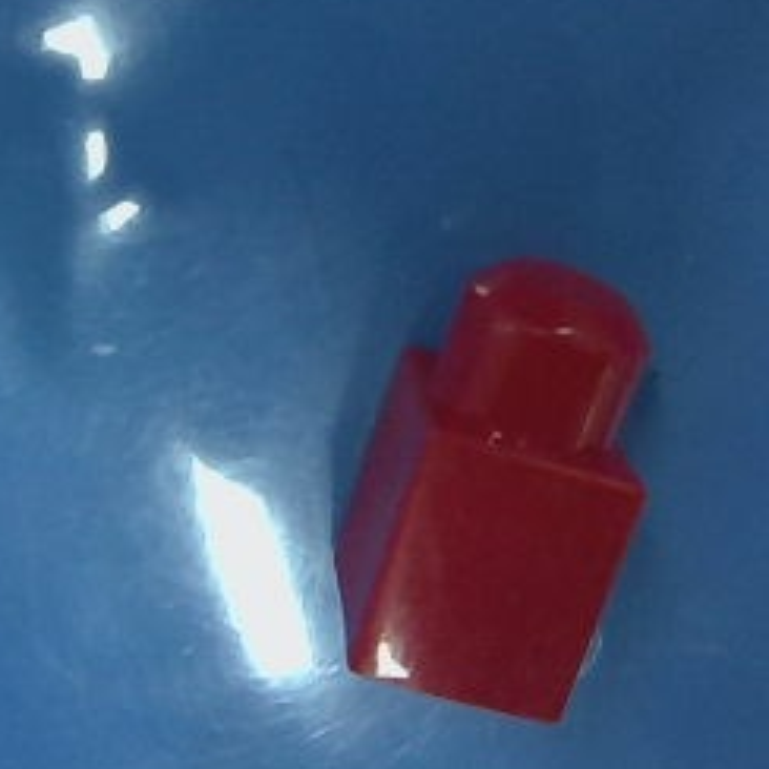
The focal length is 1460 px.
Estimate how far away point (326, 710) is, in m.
0.233
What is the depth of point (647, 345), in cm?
20.1
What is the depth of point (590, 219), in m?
0.213
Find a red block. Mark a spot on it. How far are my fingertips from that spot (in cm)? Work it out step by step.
Where the fingertips would meet: pixel (345, 734), depth ≈ 16.0 cm
Red block: pixel (499, 502), depth ≈ 19.1 cm
Forward = object depth − fingertip depth = 19.1 − 16.0 = 3.1 cm
Right of the fingertips ≈ 2.2 cm
Down from the fingertips ≈ -1.9 cm
Total distance = √(forward² + right² + down²) = √(3.1² + 2.2² + (-1.9)²) = 4.2 cm
